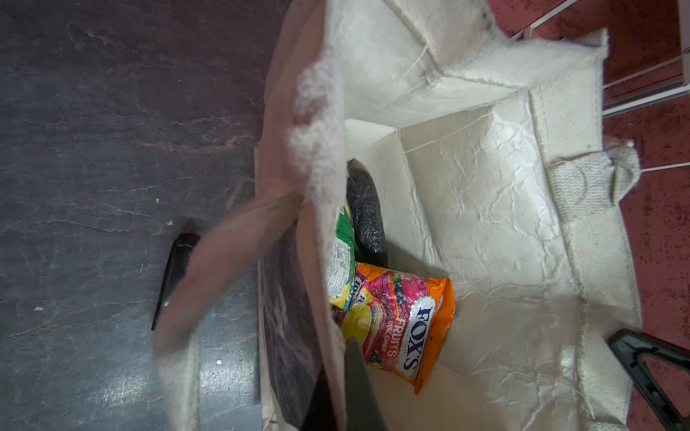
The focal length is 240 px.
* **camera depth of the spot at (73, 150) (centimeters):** 26.8
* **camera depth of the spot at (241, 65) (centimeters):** 35.8
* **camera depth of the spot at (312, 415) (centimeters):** 6.2
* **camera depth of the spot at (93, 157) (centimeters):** 27.5
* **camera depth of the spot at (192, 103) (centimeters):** 32.5
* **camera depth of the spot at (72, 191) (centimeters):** 26.6
